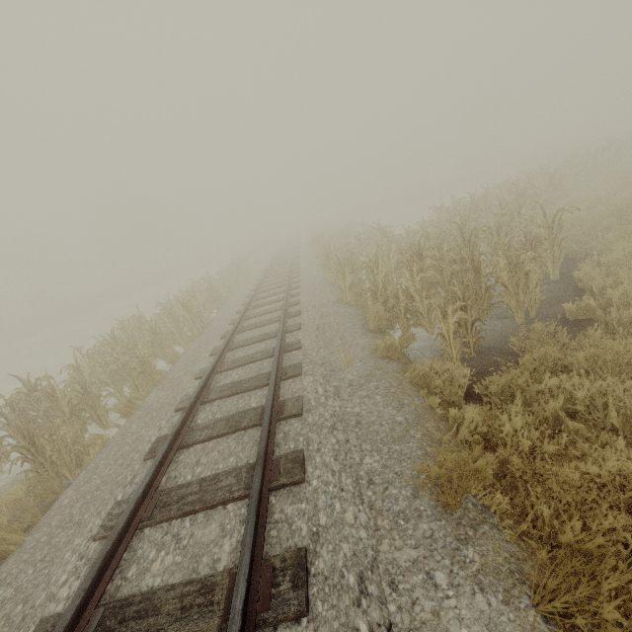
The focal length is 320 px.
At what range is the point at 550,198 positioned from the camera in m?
15.4

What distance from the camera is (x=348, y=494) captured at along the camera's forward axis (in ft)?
10.8

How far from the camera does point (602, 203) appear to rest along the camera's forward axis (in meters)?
11.9

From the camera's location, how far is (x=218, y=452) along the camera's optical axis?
4.41m

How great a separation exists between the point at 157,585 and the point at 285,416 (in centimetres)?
226

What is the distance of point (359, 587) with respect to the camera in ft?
8.08

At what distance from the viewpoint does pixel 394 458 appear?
3625 mm

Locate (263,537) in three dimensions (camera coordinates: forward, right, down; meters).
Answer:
(2.93, -0.49, 2.06)

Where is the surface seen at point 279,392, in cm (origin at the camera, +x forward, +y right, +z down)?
(547, -62, 132)

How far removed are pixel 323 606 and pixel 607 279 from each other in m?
7.66

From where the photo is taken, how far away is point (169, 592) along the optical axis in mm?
2723

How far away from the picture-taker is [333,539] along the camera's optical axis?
2.82 m

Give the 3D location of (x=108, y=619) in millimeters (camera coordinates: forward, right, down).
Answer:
(2664, -1752, 2560)

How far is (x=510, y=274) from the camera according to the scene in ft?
21.0

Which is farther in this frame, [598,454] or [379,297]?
[379,297]

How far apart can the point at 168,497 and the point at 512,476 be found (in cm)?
400

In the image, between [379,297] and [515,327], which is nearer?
[515,327]

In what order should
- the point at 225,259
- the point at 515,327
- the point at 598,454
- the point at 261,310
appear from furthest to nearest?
the point at 225,259 > the point at 261,310 > the point at 515,327 > the point at 598,454

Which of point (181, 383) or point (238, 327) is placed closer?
point (181, 383)

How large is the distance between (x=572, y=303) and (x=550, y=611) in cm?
637

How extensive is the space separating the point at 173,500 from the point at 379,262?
6.92m

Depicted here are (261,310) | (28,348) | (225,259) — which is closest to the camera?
(261,310)
